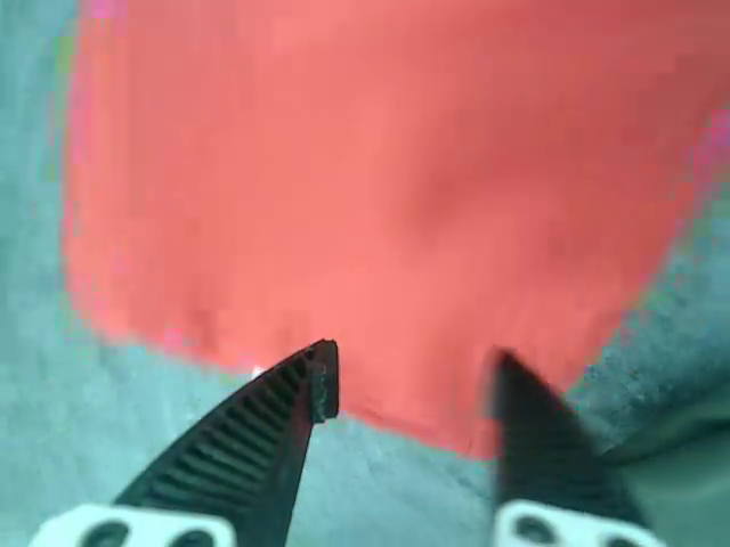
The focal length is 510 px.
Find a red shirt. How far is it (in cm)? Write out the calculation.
Position in the image: (378, 171)
Edge pixels: (64, 228), (676, 228)
Size in pixels = 676 − 64 = 612 px
Actual size ≈ 20.8 cm
Depth = focal length × actual size ÷ size in pixels = 510 × 20.8 ÷ 612 = 17.3 cm
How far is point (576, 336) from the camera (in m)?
0.190
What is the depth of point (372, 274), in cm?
18.4
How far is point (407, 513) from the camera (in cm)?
23.8
